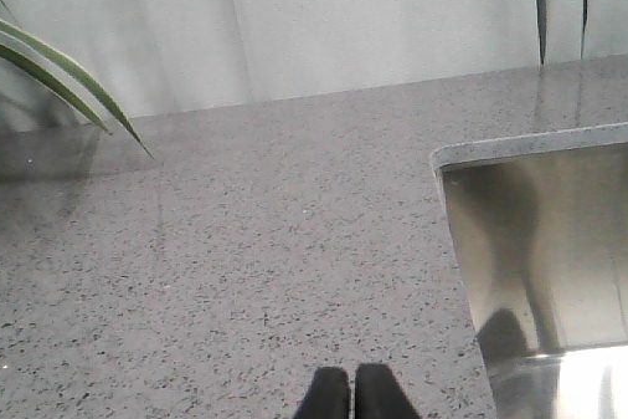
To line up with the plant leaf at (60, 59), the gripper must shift left.
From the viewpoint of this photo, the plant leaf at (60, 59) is 417 mm away.
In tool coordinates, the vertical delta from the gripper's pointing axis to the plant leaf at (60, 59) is 48 mm up.
